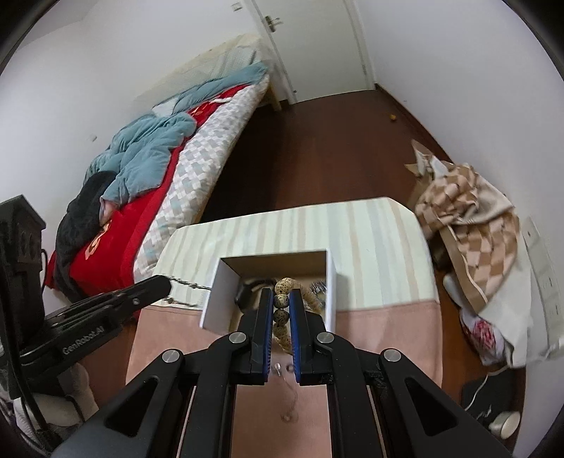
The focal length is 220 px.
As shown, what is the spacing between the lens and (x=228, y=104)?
1.108 metres

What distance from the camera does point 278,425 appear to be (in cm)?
22.6

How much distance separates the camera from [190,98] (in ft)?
5.246

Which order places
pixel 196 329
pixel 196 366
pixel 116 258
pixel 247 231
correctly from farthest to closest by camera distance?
1. pixel 116 258
2. pixel 247 231
3. pixel 196 329
4. pixel 196 366

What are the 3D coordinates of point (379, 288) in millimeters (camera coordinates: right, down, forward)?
(151, 73, 300)

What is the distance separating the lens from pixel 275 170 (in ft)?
4.440

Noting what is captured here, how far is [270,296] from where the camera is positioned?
113 millimetres

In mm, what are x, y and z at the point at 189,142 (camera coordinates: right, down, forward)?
(-414, -441, 854)

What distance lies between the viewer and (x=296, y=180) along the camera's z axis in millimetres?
1233

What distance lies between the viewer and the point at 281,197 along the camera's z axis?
1185 mm

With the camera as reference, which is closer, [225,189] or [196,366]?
[196,366]

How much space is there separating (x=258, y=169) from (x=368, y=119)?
3.123ft

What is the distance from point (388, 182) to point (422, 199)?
417 millimetres

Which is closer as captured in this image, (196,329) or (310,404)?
(310,404)

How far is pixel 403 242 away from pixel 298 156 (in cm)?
119.5

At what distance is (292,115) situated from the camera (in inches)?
72.09

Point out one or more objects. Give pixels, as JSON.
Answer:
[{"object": "silver chain", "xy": [190, 284]}]

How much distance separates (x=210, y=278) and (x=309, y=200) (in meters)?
0.790
